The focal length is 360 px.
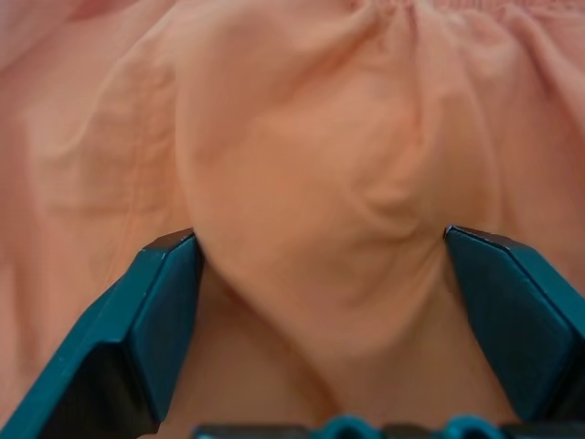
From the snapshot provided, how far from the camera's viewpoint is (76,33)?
133 mm

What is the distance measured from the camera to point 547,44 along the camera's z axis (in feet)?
0.381

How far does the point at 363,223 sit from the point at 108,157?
73 millimetres

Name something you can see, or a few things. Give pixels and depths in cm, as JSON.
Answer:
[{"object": "shorts", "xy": [302, 183], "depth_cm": 9.3}]

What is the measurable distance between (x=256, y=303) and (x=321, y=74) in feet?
0.235

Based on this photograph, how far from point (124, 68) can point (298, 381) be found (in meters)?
0.104

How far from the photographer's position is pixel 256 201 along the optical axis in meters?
0.091

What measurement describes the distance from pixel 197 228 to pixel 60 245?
0.042 m

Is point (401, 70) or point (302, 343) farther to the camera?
point (401, 70)

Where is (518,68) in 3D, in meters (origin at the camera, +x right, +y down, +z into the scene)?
(0.073, -0.049, 0.115)

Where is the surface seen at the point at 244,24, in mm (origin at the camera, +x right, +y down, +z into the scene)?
(-14, -58, 105)

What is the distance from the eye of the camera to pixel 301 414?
0.267 ft

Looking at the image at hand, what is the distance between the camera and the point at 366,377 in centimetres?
8.2

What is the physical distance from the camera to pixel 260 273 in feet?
0.275

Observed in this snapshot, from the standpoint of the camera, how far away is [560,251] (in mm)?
99

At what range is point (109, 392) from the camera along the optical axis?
0.198 ft
